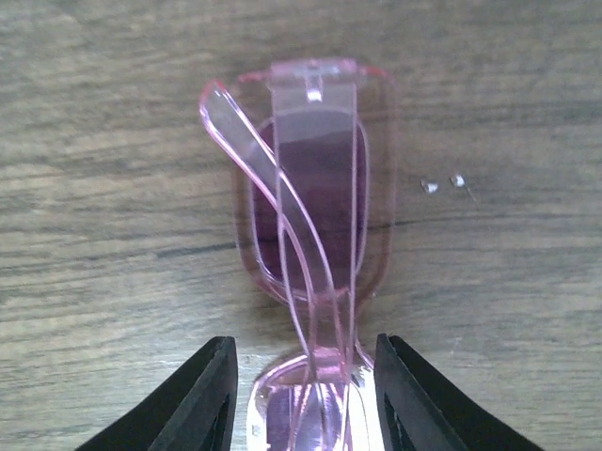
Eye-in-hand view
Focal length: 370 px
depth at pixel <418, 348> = 4 in.
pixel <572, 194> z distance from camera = 4 in.
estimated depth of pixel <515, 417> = 4 in.
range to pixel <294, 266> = 4 in.
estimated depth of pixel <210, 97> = 4 in.
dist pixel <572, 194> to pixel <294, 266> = 3 in.
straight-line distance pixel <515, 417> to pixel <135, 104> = 6 in.
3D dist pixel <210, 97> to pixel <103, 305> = 3 in.
